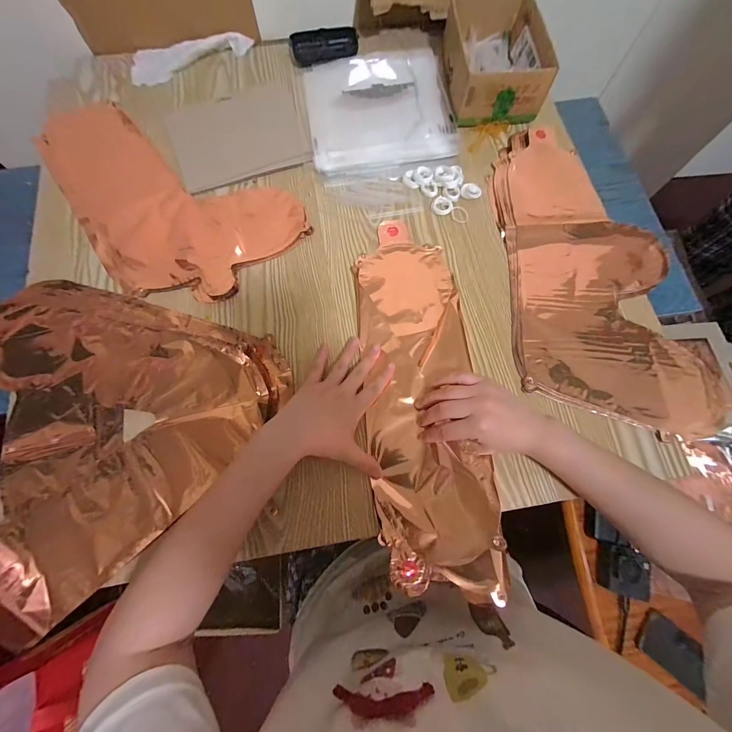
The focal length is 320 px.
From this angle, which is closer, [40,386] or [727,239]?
[40,386]

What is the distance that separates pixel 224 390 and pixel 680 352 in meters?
0.549

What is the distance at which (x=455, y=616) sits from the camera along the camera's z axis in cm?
34.1

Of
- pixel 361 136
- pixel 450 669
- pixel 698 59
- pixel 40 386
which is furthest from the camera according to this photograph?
pixel 698 59

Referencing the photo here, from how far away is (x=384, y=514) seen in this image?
341 mm

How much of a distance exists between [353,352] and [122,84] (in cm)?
61.7

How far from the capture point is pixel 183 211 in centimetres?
46.6

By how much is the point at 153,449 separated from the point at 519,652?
1.341 ft

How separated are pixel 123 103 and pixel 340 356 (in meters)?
0.568

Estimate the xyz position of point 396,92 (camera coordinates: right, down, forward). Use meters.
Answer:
(0.049, -0.440, 0.518)

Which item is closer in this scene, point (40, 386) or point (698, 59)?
point (40, 386)

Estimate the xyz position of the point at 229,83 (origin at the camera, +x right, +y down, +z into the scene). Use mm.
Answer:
(-228, -472, 539)

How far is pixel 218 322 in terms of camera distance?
415 millimetres

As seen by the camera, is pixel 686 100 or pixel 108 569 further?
pixel 686 100

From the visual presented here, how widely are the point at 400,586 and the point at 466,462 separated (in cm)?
13.9

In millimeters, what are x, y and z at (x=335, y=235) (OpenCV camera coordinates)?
(-43, -183, 451)

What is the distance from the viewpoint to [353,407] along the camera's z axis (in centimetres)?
36.1

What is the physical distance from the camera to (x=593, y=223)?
17.13 inches

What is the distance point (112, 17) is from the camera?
526 mm

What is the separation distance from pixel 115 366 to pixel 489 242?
50.7 centimetres

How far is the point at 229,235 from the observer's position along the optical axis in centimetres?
44.6

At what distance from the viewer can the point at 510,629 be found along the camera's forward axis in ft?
0.983

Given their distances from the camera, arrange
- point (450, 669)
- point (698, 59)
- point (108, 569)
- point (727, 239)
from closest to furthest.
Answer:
point (450, 669), point (108, 569), point (727, 239), point (698, 59)
